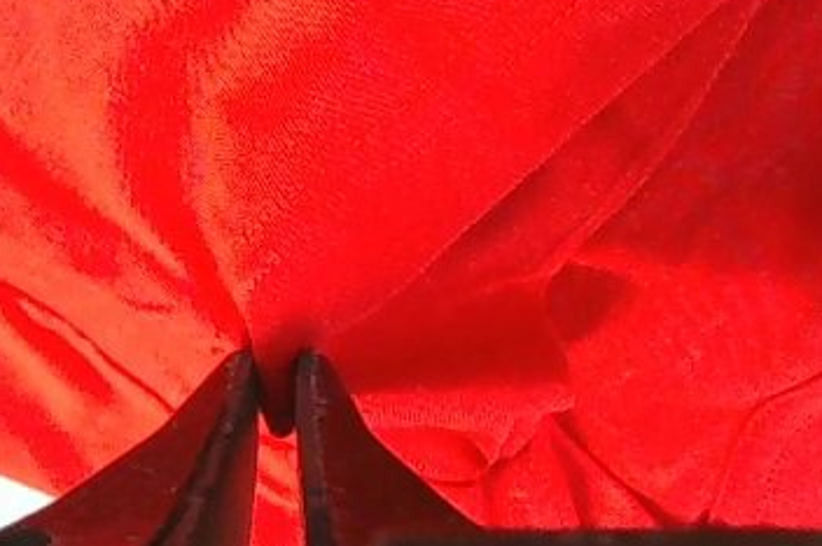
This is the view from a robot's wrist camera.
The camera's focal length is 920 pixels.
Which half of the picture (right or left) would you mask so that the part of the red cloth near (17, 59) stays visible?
right

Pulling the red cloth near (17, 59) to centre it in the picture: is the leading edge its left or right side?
right

